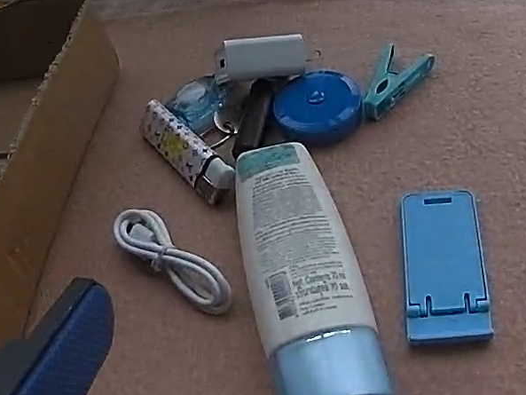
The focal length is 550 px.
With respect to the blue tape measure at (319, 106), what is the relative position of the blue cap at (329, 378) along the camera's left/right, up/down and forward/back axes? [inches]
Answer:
right: 0.1 inches, down: 4.1 inches, back: 4.6 inches
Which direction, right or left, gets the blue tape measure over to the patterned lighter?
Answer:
left
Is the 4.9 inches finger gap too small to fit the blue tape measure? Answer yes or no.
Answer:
no
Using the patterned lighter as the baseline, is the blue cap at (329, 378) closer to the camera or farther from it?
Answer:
closer
